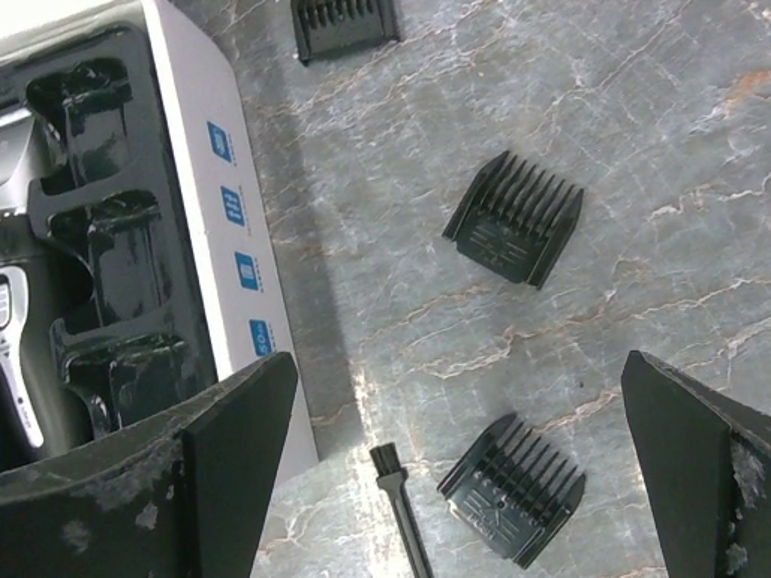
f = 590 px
Which direction, right or left, do you sweep the black-and-silver electric clipper at pixel (27, 298) to get it farther from the gripper, as the camera sees it?
A. left
B. right

A. left

If the gripper moved sideways into the black-and-silver electric clipper at pixel (27, 298), which side of the gripper, left or right, would lead into the contact, as the camera sees it?
A. left
B. right

A. left

